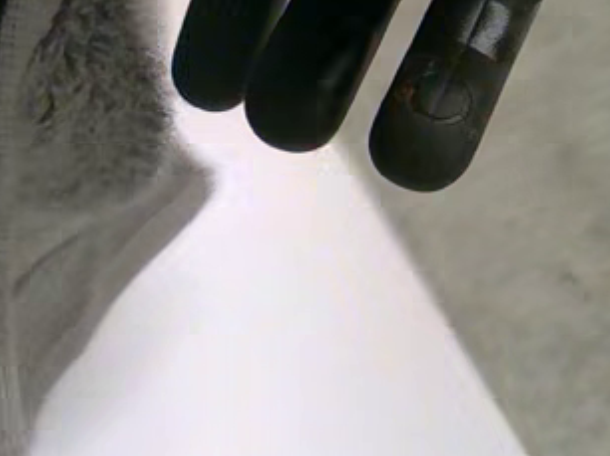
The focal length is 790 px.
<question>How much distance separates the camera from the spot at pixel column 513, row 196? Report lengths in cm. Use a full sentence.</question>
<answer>The distance from the camera to the spot at pixel column 513, row 196 is 67.4 cm.</answer>
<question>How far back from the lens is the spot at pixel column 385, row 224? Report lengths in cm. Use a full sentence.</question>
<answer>In this image, the depth of the spot at pixel column 385, row 224 is roughly 71.3 cm.</answer>
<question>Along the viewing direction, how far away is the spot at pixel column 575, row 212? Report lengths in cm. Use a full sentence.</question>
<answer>From where the picture was taken, the spot at pixel column 575, row 212 is about 65.9 cm away.</answer>
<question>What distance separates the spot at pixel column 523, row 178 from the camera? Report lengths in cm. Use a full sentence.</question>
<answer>The range from the camera to the spot at pixel column 523, row 178 is 66.8 cm.</answer>
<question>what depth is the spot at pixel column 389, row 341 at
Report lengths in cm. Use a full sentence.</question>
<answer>By my estimate, the spot at pixel column 389, row 341 is 60.3 cm from the camera.</answer>
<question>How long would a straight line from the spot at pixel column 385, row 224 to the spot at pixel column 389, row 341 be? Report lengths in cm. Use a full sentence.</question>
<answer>The 3D distance between the spot at pixel column 385, row 224 and the spot at pixel column 389, row 341 comes to 14.1 cm.</answer>
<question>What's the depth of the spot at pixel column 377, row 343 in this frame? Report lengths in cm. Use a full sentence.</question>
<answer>The spot at pixel column 377, row 343 lies at roughly 58.5 cm from the camera.</answer>
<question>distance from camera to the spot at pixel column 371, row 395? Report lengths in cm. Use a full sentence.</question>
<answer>The distance from the camera to the spot at pixel column 371, row 395 is 54.0 cm.</answer>
